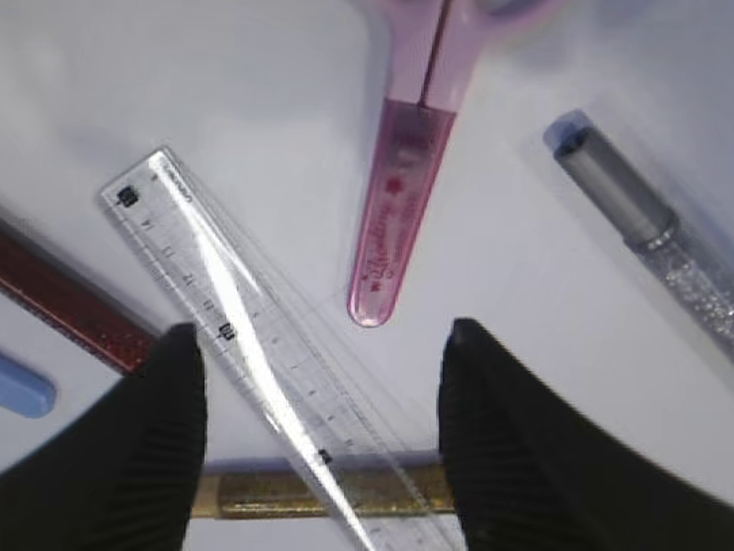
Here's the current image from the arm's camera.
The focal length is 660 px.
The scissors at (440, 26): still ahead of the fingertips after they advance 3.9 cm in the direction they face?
Yes.
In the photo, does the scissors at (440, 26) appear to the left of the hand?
No.
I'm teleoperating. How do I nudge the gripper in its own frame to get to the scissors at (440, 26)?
3.0 cm right; 4.6 cm up; 6.0 cm forward.
